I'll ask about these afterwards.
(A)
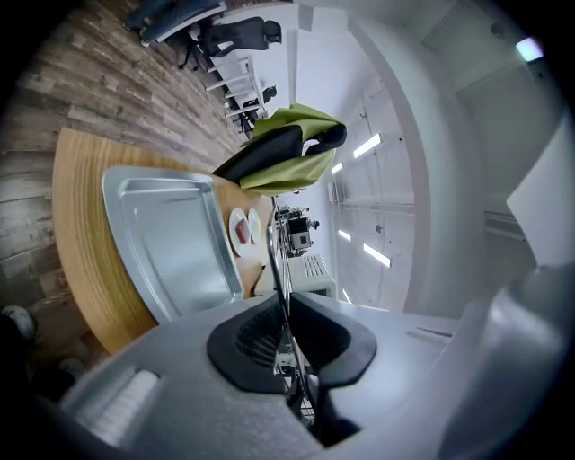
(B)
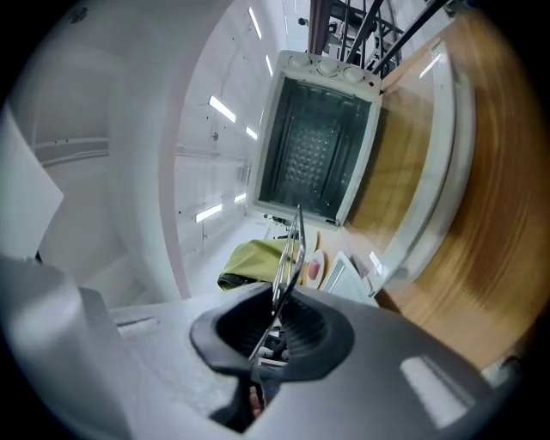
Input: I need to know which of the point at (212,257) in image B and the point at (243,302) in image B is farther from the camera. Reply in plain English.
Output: Probably the point at (212,257) in image B.
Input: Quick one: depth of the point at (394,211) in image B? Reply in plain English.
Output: About 0.5 feet from the camera.
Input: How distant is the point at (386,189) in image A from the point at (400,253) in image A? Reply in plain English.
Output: Straight line: 5.3 feet.
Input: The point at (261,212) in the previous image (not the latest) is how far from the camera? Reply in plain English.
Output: Maybe 2.5 feet.
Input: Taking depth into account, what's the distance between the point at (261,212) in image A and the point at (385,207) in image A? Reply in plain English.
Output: 11.8 feet or so.
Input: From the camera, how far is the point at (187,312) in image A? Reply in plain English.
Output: Roughly 0.5 feet.
